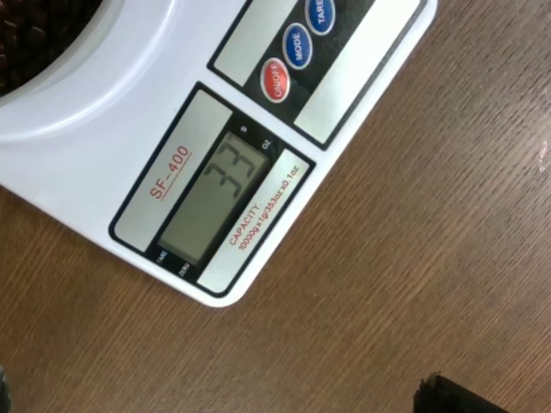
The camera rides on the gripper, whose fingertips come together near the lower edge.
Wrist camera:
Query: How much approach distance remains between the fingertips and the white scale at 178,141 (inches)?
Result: about 3.7 inches
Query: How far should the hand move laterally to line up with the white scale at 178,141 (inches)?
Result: left 0.6 inches
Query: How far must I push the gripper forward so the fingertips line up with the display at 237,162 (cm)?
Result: about 9.5 centimeters
